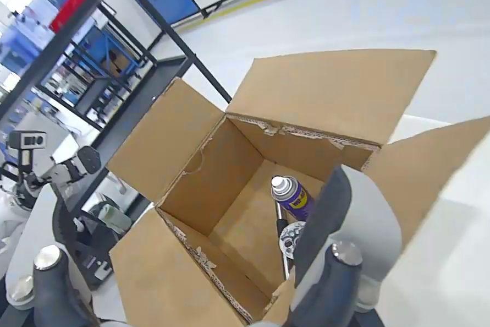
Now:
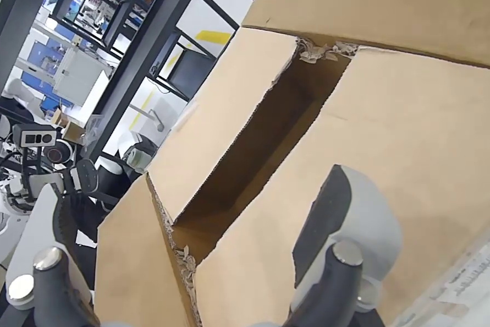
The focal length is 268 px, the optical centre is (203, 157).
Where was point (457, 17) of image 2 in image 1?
[334, 121]
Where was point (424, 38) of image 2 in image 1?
[322, 129]
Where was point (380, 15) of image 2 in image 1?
[304, 117]
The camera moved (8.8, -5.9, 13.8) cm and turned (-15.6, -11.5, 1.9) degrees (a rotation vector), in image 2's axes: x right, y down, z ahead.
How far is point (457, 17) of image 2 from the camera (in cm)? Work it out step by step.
Same point in image 1: (334, 121)
Lens distortion: too large to triangulate
Estimated depth: about 12.8 cm
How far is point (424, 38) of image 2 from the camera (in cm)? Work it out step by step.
Same point in image 1: (322, 129)
Lens distortion: too large to triangulate
Estimated depth: about 14.1 cm
